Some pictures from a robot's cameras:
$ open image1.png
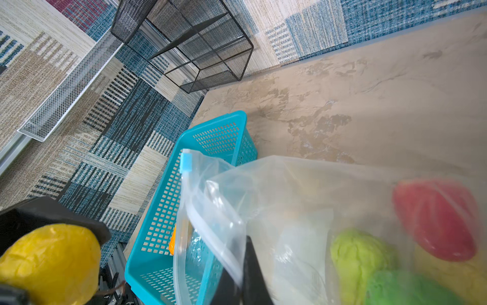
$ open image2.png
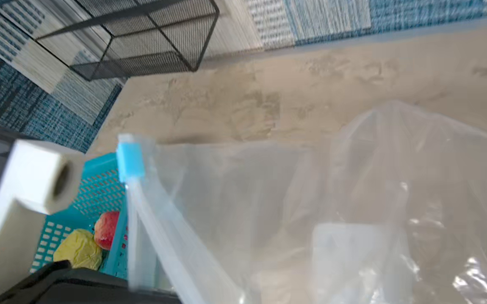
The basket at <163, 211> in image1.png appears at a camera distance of 17 in.
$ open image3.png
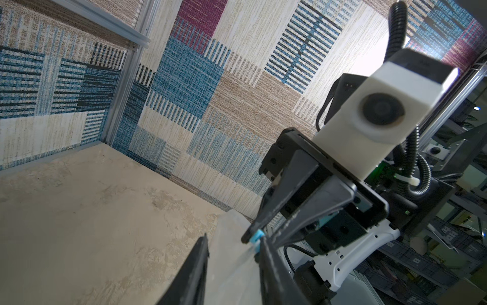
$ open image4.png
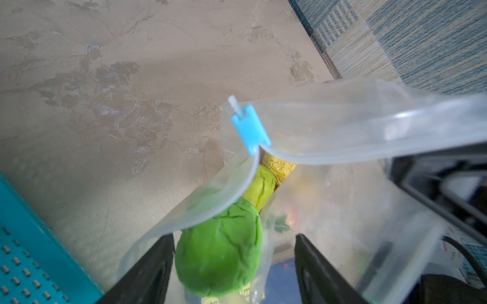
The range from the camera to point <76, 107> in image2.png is 29 in.
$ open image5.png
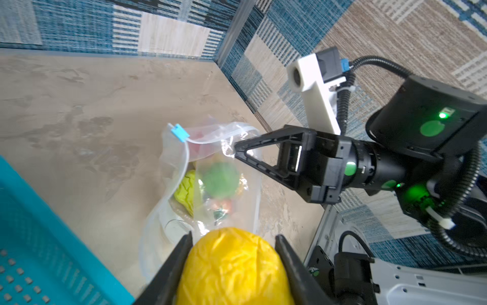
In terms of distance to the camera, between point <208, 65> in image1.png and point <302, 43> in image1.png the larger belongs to point <208, 65> in image1.png.
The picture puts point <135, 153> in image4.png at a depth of 10 in.
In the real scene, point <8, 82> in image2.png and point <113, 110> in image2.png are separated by 8 in, point to point.
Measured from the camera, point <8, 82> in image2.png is 25 in away.
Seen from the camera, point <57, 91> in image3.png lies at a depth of 17 in.
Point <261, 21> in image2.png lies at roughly 21 in from the camera.
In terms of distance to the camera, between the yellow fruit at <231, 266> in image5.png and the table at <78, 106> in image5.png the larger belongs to the table.
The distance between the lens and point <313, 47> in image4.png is 19 in.
